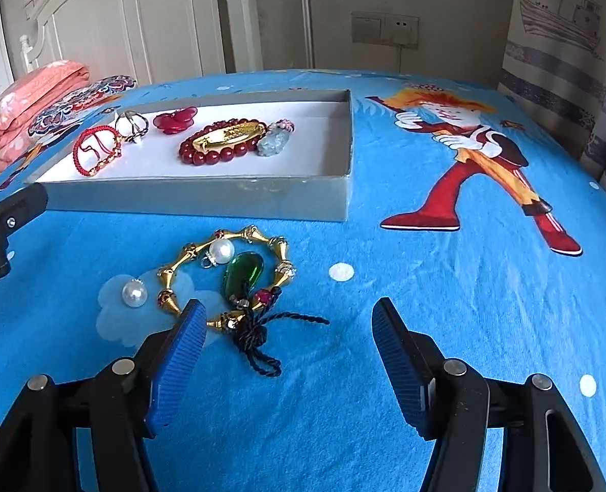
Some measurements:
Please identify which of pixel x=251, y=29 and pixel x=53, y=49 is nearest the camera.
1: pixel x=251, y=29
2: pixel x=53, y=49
1
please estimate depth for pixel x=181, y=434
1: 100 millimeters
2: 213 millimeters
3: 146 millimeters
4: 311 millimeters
1
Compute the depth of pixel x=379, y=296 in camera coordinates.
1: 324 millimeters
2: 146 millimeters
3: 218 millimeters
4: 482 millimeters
2
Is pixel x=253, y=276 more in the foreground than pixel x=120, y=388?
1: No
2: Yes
1
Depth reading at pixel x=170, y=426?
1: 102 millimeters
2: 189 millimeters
1
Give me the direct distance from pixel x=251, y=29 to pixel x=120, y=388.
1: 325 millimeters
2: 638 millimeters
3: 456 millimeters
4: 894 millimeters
4
